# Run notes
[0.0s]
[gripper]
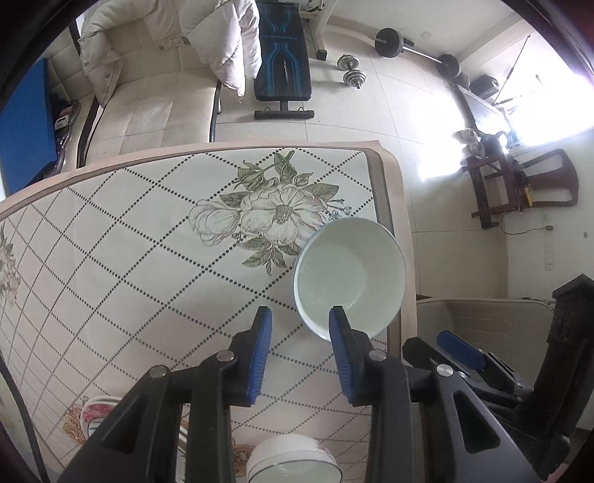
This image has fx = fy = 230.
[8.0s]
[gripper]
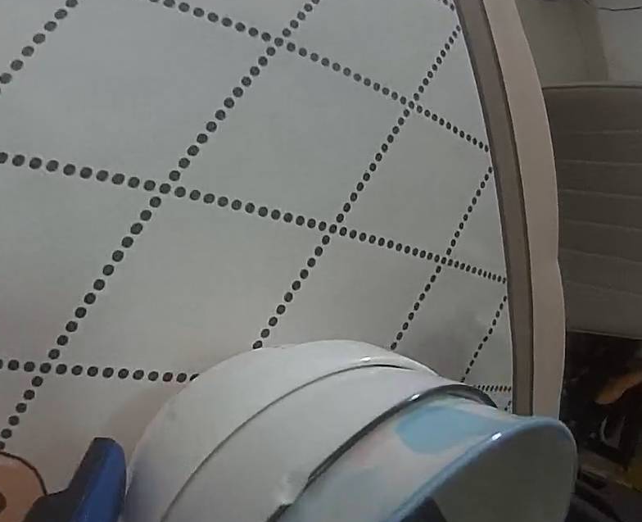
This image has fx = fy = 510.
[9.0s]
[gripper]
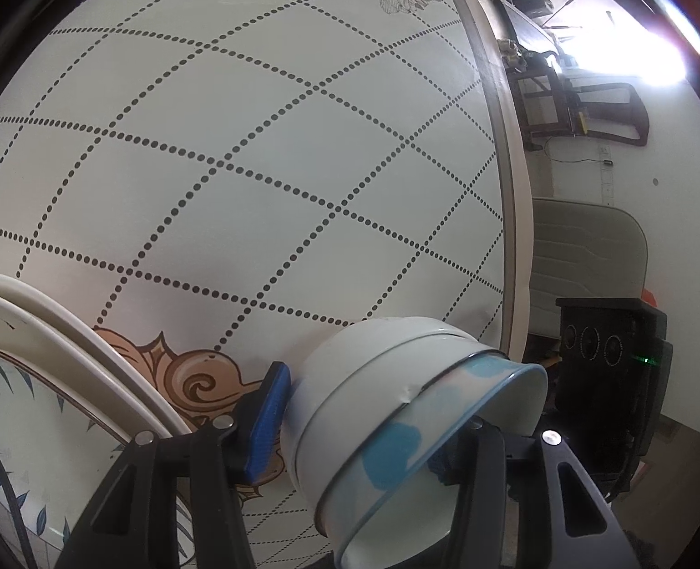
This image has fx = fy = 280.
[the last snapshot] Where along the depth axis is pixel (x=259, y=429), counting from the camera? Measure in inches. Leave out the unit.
3.0

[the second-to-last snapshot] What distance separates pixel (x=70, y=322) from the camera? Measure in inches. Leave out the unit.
4.9

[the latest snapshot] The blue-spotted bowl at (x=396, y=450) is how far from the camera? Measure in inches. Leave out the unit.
2.4

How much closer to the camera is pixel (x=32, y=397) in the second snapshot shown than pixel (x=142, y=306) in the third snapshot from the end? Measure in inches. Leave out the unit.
3.1

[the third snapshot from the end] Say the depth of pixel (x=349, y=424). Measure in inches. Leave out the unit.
9.9

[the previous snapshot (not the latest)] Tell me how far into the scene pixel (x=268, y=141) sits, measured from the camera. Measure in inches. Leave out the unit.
6.0

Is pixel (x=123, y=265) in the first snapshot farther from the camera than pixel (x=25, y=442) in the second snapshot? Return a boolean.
True

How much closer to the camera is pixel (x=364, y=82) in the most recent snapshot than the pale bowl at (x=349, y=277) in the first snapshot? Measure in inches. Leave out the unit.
5.0

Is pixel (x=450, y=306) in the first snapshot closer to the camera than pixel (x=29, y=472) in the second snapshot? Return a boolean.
False

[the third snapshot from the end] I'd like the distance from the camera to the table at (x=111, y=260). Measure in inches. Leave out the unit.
7.5

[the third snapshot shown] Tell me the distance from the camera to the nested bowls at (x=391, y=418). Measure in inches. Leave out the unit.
2.7

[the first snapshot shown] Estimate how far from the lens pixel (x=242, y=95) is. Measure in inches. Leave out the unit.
25.9

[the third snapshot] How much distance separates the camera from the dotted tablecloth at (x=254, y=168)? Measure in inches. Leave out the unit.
4.5

